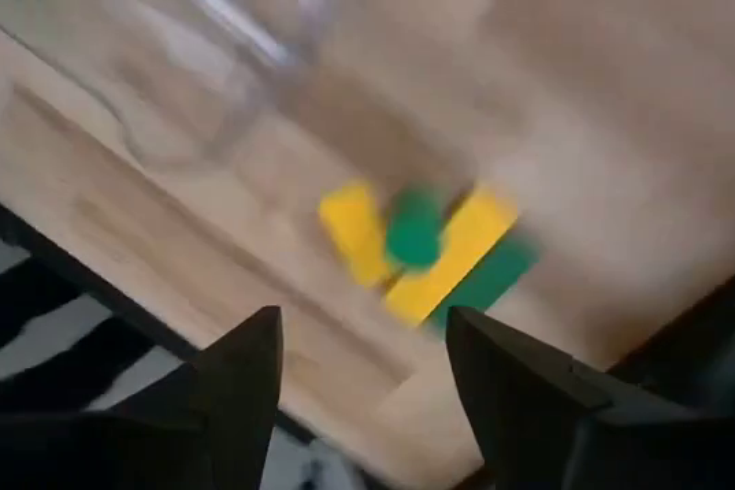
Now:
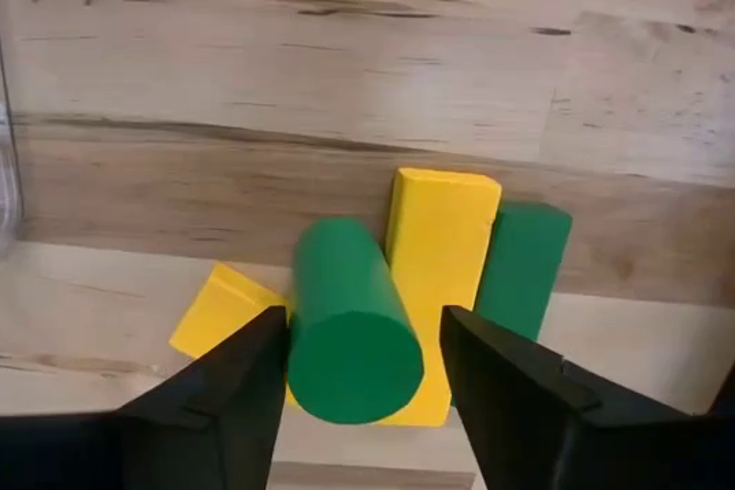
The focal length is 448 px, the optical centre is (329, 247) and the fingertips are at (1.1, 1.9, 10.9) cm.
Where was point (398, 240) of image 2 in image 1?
[448, 223]
